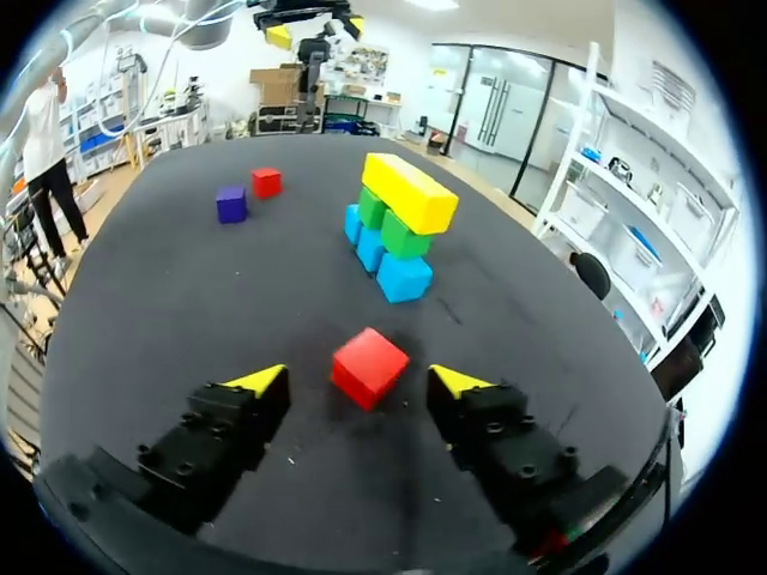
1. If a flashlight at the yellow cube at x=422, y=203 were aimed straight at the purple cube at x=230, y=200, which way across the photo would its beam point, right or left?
left
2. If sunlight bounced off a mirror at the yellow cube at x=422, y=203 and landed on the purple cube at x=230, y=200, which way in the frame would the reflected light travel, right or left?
left
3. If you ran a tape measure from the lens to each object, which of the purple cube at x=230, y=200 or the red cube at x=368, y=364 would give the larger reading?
the purple cube
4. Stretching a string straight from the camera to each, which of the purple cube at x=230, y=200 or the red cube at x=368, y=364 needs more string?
the purple cube
